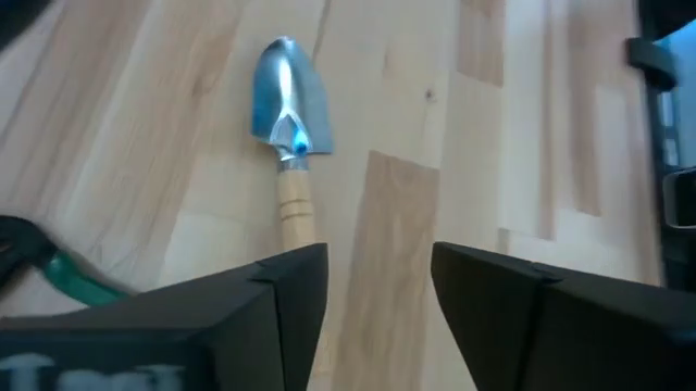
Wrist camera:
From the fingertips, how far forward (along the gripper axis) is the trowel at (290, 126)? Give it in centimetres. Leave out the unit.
8.5
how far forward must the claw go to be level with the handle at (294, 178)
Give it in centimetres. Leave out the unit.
6.8
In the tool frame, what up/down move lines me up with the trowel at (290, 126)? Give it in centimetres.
2.9 up
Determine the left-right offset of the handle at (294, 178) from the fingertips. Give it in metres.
0.038 to the left
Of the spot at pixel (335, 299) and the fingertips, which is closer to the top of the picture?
the fingertips
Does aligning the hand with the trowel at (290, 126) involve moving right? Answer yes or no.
no
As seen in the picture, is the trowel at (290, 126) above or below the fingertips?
above
